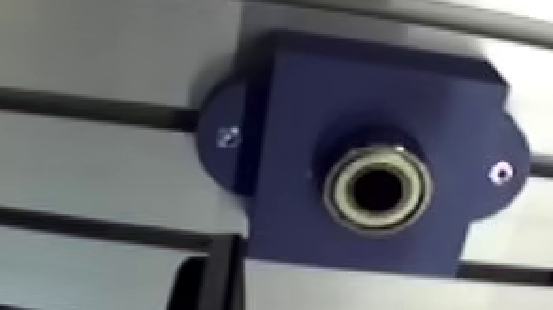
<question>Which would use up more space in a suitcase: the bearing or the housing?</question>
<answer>the housing</answer>
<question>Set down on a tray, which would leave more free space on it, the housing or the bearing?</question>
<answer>the bearing</answer>
